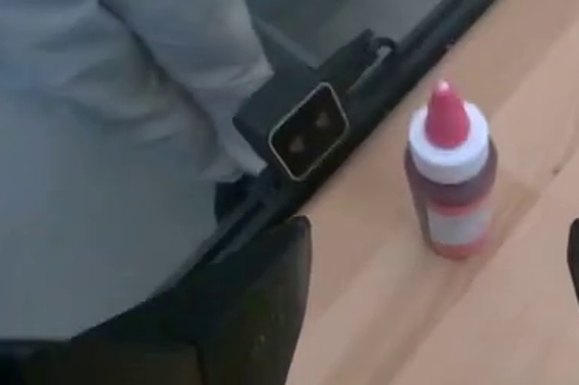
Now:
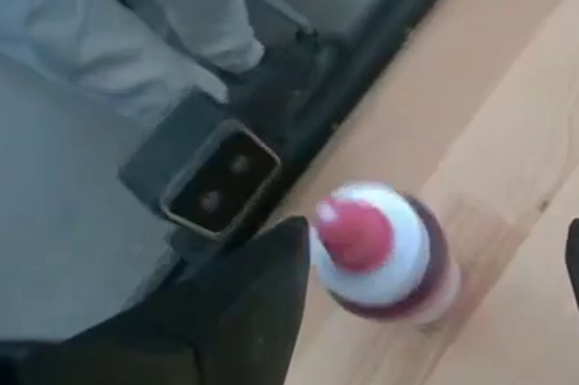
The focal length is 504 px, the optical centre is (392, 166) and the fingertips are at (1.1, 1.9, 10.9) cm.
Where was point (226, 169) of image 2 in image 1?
[312, 123]
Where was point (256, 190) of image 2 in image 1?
[328, 149]
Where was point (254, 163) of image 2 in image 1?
[332, 122]
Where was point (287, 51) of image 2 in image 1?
[357, 43]
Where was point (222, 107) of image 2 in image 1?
[318, 73]
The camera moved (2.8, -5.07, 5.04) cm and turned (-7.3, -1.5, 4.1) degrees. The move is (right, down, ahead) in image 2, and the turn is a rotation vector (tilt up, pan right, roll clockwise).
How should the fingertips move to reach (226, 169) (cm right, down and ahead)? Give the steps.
Same point in image 1: (312, 123)
Lens distortion: small
Without the rotation = (312, 123) rotated by (7.3, 1.5, -4.1) degrees = (319, 63)
Parallax in y = 63 - 169 = -106 px
Pixels from centre = 63 - 166 = -103 px
Depth = (focal length * move down - pixels from centre * move ahead) / parallax = (504 * (-5.07) - (-103) * 5.04) / (-106) = (-2555.28 - (-519.12)) / (-106) = -2036.16 / (-106) = 19.2 cm
Right of the camera = (x - centre x) * depth / focal length = (226 - 392) * 19.2 / 504 = -6.3 cm
Down from the camera = (y - centre y) * depth / focal length = (169 - 166) * 19.2 / 504 = 0.1 cm
From the fingertips = (right, down, depth) - fingertips = (-6.3, 0.1, 19.2) - (1.1, 1.9, 10.9) = (-7.4, -1.8, 8.3) cm
Would the fingertips close on that exact spot? no
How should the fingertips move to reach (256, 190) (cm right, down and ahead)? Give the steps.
Same point in image 1: (328, 149)
Lens distortion: small
Without the rotation = (328, 149) rotated by (7.3, 1.5, -4.1) degrees = (337, 89)
Parallax in y = 89 - 190 = -101 px
Pixels from centre = 89 - 166 = -77 px
Depth = (focal length * move down - pixels from centre * move ahead) / parallax = (504 * (-5.07) - (-77) * 5.04) / (-101) = (-2555.28 - (-388.08)) / (-101) = -2167.2 / (-101) = 21.5 cm
Right of the camera = (x - centre x) * depth / focal length = (256 - 392) * 21.5 / 504 = -5.8 cm
Down from the camera = (y - centre y) * depth / focal length = (190 - 166) * 21.5 / 504 = 1.0 cm
From the fingertips = (right, down, depth) - fingertips = (-5.8, 1.0, 21.5) - (1.1, 1.9, 10.9) = (-6.9, -0.9, 10.6) cm
Would the fingertips close on that exact spot? no
